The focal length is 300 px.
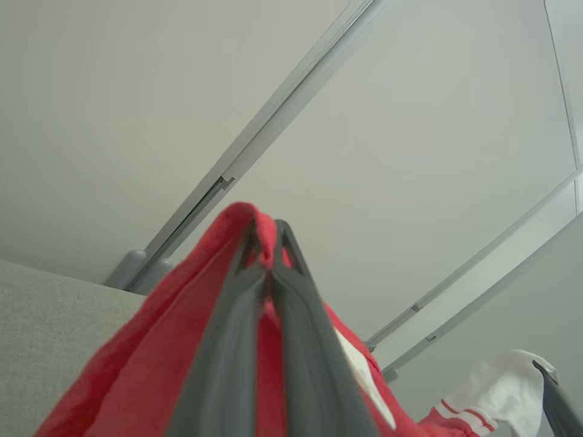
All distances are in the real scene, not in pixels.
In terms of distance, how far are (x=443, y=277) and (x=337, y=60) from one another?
0.956 m

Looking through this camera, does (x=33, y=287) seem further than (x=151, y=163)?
No

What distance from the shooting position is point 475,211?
3.307 feet

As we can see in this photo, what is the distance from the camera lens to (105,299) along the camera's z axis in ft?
1.191

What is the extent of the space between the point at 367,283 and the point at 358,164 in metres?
0.473

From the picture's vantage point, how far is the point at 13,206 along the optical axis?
1.615 feet

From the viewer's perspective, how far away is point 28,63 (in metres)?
0.394

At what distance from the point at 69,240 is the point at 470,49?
3.056 feet

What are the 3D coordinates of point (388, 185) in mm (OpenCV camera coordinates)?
(255, -87, 806)

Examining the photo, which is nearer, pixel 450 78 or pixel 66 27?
pixel 66 27

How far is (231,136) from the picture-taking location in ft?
1.899

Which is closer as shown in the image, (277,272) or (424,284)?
(277,272)

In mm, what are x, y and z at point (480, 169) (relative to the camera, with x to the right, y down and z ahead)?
(550, -142, 897)

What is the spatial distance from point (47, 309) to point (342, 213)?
650 mm

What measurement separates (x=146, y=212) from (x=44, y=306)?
323 millimetres

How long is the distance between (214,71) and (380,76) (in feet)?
1.106

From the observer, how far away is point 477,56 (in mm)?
671

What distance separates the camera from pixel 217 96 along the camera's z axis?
0.525 meters

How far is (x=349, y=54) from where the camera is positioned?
1.869 ft

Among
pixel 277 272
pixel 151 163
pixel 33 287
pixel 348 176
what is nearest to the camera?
pixel 277 272

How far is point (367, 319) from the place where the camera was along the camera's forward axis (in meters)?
1.172

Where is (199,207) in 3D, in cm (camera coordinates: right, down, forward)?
(-20.1, -2.4, 64.5)

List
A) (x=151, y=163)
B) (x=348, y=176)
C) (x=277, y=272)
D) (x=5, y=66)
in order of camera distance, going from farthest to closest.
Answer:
1. (x=348, y=176)
2. (x=151, y=163)
3. (x=5, y=66)
4. (x=277, y=272)
